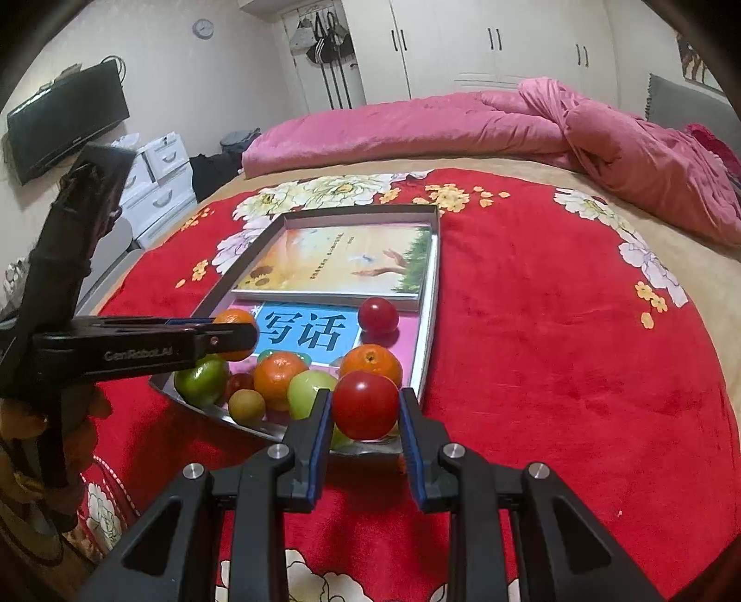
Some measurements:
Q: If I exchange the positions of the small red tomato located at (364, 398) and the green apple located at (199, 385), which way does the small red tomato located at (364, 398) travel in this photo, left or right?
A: Left
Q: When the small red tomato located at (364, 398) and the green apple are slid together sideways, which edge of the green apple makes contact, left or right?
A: Right
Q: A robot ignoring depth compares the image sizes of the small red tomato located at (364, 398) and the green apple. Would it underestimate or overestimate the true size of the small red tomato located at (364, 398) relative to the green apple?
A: Overestimate
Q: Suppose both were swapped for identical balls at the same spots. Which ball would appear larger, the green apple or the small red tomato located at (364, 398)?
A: The small red tomato
